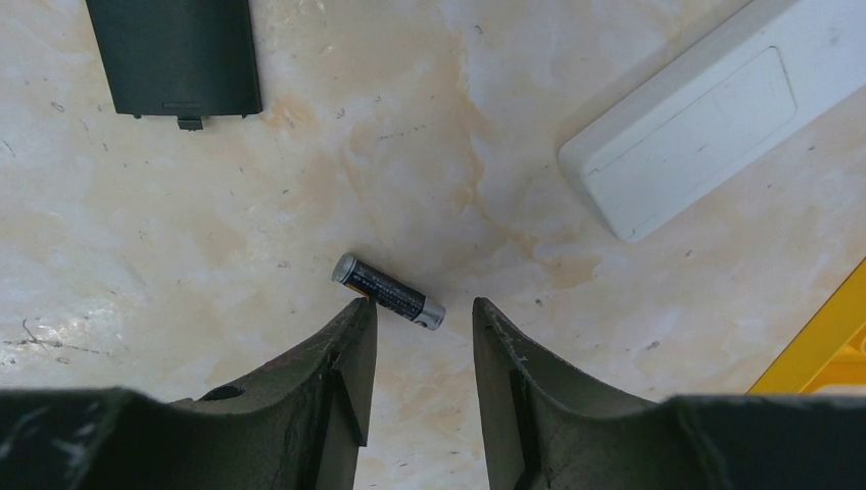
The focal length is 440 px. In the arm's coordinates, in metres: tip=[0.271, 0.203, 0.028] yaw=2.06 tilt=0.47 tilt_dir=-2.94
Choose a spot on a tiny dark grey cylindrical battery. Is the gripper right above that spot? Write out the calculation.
Tiny dark grey cylindrical battery: at (352, 275)
Going straight down, the gripper lands at: (418, 296)
Gap right in the picture ≈ -0.022 m
Gap up in the picture ≈ 0.010 m
Picture right, in the arm's axes = (cos(yaw), sin(yaw)) = (cos(2.06), sin(2.06)) = (-0.470, 0.883)
Picture up, in the arm's axes = (-sin(yaw), cos(yaw)) = (-0.883, -0.470)
Move = gap right × picture right + gap up × picture up = -0.022 × (-0.470, 0.883) + 0.010 × (-0.883, -0.470) = (0.002, -0.024) m
New position = tip + move = (0.271, 0.203) + (0.002, -0.024) = (0.273, 0.179) m
Distance to move = √(0.002² + (-0.024)²) = 0.024 m
Lined up (within 0.02 m)? 0.024 ≥ 0.02, so no
